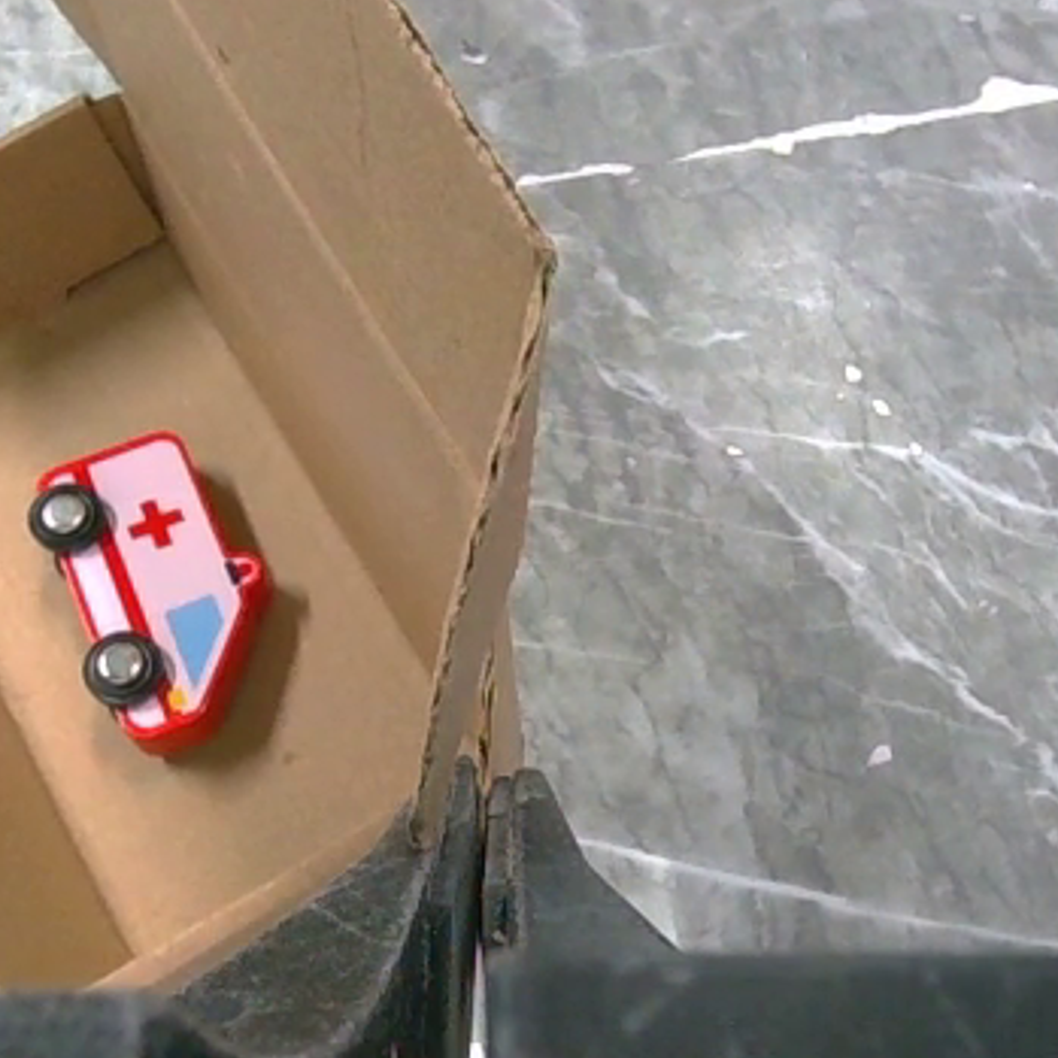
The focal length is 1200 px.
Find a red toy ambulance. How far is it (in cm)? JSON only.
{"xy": [168, 601], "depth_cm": 26.1}
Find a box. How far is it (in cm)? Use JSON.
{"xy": [113, 247], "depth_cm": 30.1}
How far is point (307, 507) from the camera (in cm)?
28.7
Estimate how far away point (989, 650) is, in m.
0.267
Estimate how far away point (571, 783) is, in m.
0.265
